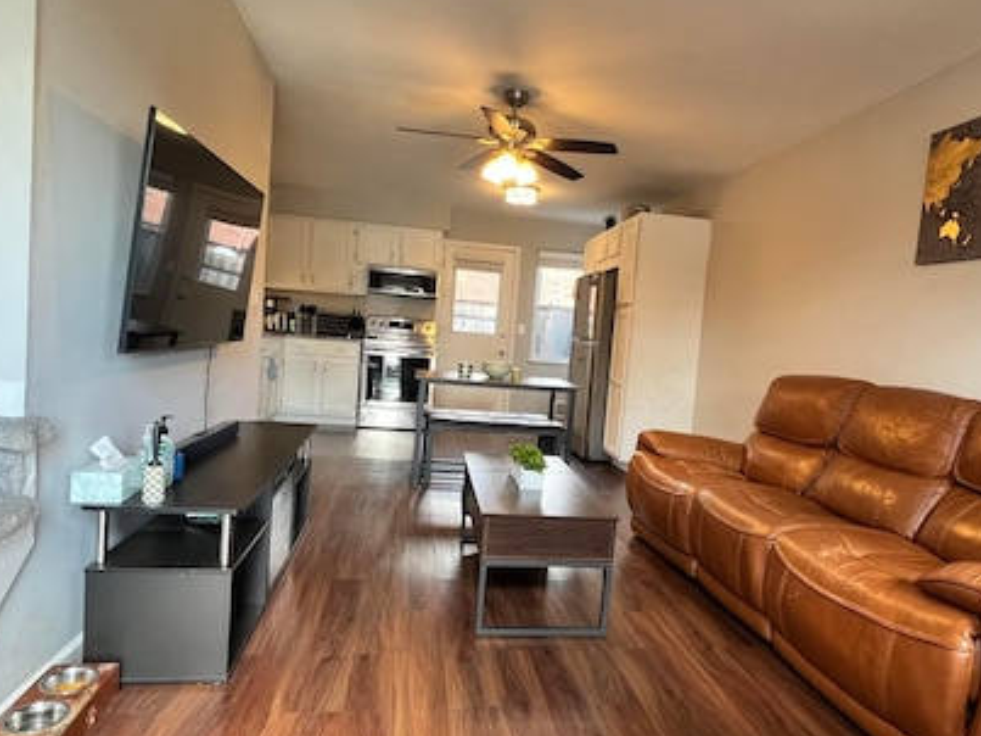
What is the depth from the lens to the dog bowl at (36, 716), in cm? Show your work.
Edge pixels: (2, 724), (69, 710)
Actual span across the view ≈ 17.5 cm
Apparent span = sqrt((69 - 2)^2 + (724 - 710)^2) = 68 px
Focal length ≈ 650 px
Depth = focal length * actual span / apparent span = 650 * 17.5 / 68 = 167.3 cm
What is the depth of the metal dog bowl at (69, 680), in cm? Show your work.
Edge pixels: (39, 681), (98, 677)
Actual span across the view ≈ 16.6 cm
Apparent span = sqrt((98 - 39)^2 + (681 - 677)^2) = 59 px
Depth = focal length * actual span / apparent span = 650 * 16.6 / 59 = 182.9 cm
